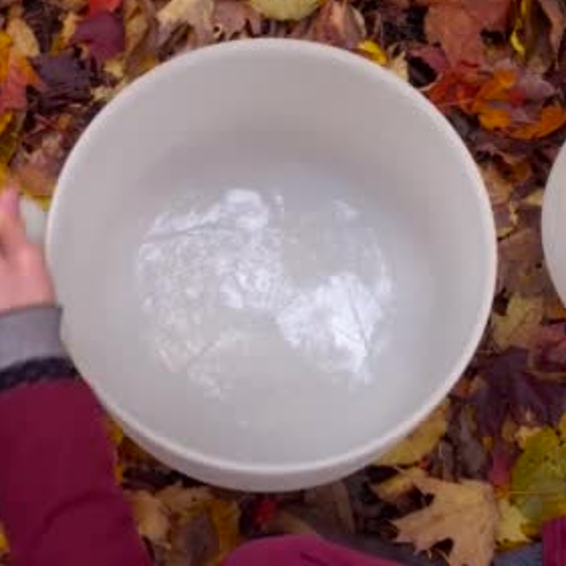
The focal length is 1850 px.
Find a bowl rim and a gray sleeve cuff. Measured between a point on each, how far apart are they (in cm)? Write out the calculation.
Bowl rim: pixel (377, 79), depth ≈ 133.9 cm
Gray sleeve cuff: pixel (13, 339), depth ≈ 117.5 cm
Difference in the image plane ≈ 28.8 cm
Depth difference = 133.9 − 117.5 = 16.4 cm
Distance = √(difference in the image plane² + depth difference²) = √(28.8² + 16.4²) = 33.1 cm
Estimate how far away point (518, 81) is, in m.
1.497
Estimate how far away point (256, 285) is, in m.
1.456
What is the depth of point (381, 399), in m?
1.439
